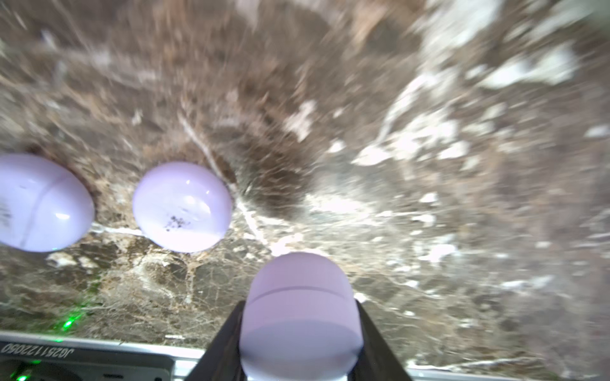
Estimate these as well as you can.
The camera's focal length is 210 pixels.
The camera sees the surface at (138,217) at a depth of 0.108 m.
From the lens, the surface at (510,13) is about 0.099 m away.
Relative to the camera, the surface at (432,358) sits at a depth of 0.232 m.
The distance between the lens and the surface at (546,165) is 0.137 m.
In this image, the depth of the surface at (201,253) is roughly 0.144 m.
